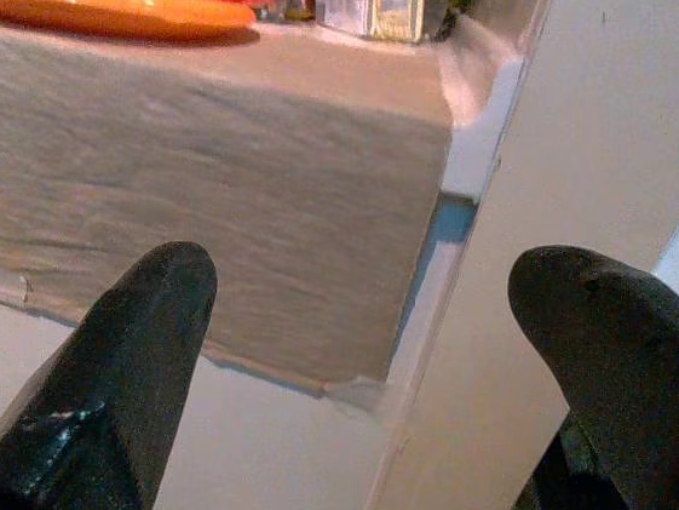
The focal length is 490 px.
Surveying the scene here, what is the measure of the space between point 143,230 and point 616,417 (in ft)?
0.92

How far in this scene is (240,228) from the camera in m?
0.28

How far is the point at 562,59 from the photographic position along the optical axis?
0.649 feet

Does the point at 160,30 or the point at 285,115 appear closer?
the point at 285,115

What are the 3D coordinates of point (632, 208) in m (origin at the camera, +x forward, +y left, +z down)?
(0.219, -0.130, -0.021)

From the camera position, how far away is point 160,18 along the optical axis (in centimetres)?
28.0

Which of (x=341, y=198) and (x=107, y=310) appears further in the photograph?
(x=341, y=198)

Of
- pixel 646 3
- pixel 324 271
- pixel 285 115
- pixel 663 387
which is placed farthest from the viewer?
pixel 324 271

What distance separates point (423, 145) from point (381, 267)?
0.07 metres

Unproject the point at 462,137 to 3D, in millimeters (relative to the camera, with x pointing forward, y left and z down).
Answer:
(226, -57, -54)

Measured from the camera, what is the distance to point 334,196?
0.847ft

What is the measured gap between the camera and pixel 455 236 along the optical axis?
255 millimetres

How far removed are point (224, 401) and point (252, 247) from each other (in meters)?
0.14

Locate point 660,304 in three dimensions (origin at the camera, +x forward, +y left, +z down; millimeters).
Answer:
(73, -46, 7)

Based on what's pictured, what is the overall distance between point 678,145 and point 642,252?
0.05 meters

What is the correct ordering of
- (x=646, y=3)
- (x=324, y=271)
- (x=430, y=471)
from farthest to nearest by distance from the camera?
(x=430, y=471) > (x=324, y=271) > (x=646, y=3)

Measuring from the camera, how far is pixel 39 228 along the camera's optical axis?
32.0cm

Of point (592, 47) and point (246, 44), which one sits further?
point (246, 44)

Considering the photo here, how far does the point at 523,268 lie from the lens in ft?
0.33

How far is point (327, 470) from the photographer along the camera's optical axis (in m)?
0.38

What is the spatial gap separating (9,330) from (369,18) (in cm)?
44.9

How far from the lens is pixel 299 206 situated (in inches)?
10.48

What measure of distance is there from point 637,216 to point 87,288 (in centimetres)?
33.3
